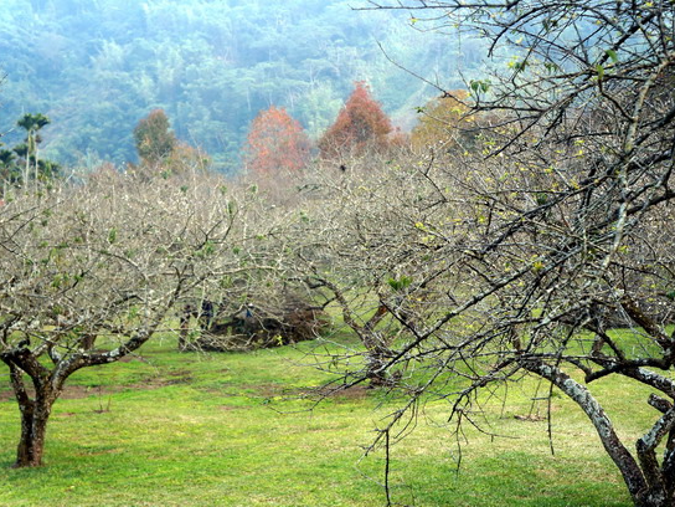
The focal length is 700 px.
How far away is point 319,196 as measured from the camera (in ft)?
85.0

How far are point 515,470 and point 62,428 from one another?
9608 mm

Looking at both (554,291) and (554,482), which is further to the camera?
(554,482)

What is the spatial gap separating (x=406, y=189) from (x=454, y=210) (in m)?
5.69

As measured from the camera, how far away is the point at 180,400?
60.3ft

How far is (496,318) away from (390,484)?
638 centimetres

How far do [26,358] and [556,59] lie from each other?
9202 millimetres

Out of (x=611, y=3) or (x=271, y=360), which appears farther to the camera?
(x=271, y=360)

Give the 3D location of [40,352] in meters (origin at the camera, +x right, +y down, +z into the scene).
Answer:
(-4.81, 1.60, 11.42)

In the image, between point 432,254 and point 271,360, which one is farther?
point 271,360

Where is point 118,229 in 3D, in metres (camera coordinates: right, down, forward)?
(-4.73, -0.52, 15.21)

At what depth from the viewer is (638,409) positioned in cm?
1425

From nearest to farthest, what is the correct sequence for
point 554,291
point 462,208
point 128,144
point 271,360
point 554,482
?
point 554,291, point 554,482, point 462,208, point 271,360, point 128,144

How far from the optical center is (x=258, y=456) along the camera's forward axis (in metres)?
12.4

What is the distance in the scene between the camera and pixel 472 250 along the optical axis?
15.4ft

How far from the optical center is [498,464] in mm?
10871

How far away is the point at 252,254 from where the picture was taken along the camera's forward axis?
1500cm

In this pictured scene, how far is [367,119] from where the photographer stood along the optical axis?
50531 mm

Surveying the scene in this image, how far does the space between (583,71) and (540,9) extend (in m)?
0.60

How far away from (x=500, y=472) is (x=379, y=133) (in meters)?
40.9

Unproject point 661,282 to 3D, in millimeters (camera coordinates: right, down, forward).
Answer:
(3411, 306, 7296)

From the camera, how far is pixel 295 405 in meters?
17.5

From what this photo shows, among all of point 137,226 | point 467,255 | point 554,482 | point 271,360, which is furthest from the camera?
point 271,360
